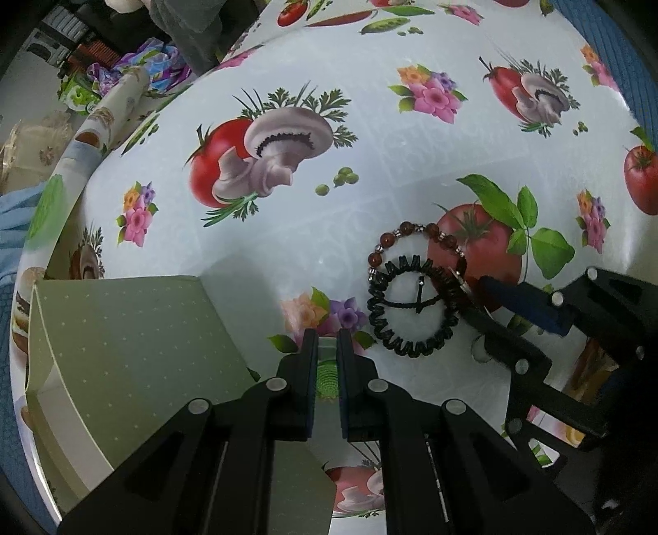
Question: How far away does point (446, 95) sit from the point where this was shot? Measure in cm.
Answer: Around 13.2 cm.

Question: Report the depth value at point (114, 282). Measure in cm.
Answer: I'd estimate 7.9 cm.

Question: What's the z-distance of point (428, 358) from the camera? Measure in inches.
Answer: I'd say 5.1 in.

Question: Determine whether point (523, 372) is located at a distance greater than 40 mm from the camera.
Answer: Yes.

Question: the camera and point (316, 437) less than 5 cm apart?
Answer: No.

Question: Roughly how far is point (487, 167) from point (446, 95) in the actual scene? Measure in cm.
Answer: My estimate is 6.1 cm.

